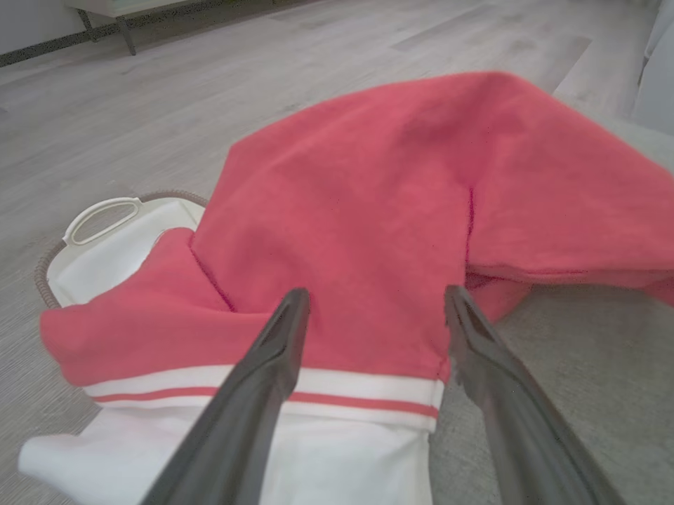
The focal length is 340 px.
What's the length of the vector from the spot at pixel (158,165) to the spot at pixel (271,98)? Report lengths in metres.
0.448 m
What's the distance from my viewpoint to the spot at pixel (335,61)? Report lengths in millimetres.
1399 mm
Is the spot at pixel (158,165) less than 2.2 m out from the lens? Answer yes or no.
Yes
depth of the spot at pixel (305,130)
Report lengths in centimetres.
15.9 cm
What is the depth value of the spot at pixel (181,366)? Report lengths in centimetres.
14.3 cm
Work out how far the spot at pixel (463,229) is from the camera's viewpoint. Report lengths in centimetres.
13.1 cm
